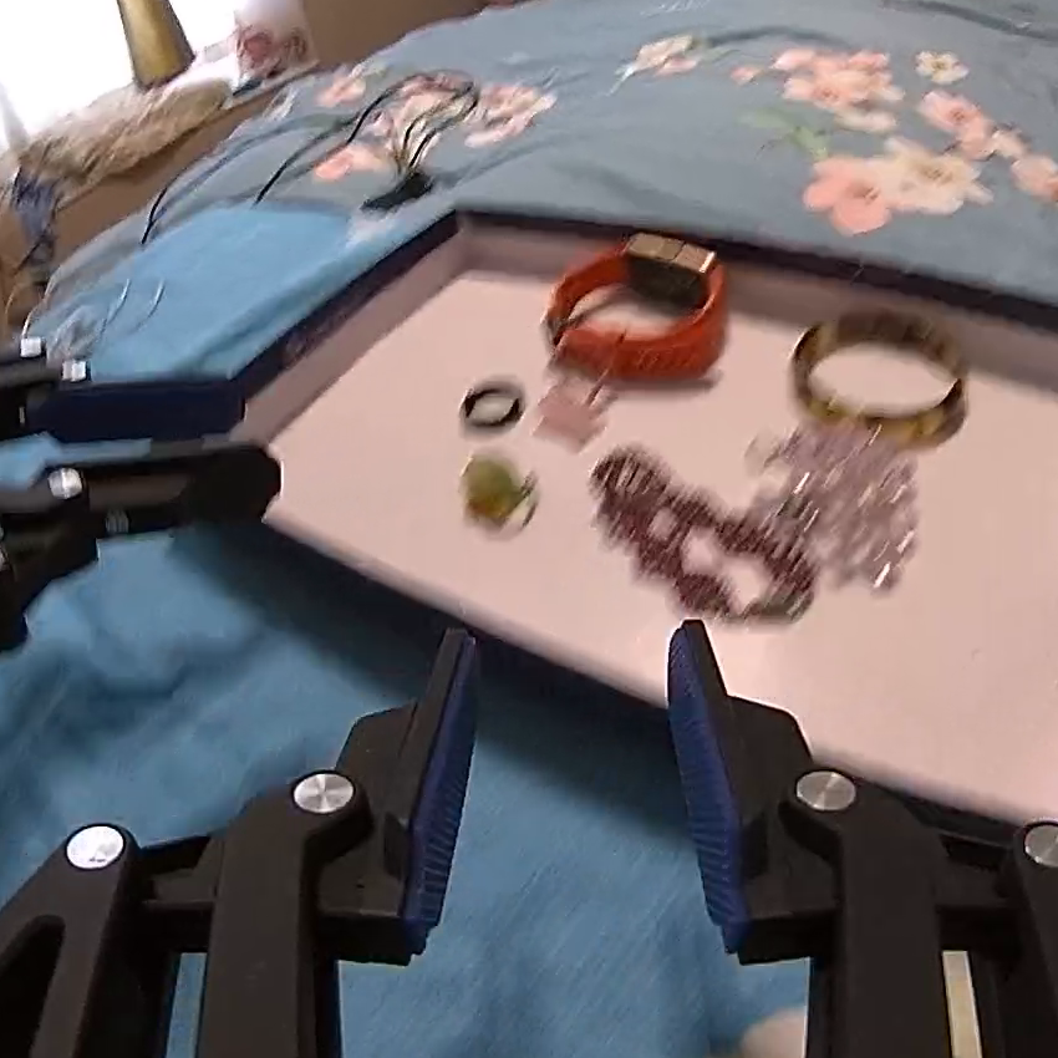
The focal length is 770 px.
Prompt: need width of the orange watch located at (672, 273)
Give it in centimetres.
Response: roughly 6.8 centimetres

